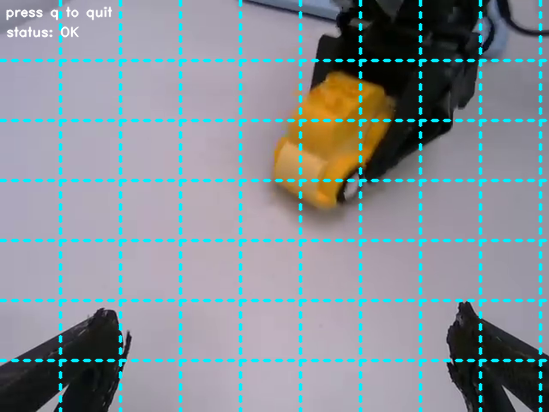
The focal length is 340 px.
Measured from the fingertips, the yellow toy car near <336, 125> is 12.9 cm away.
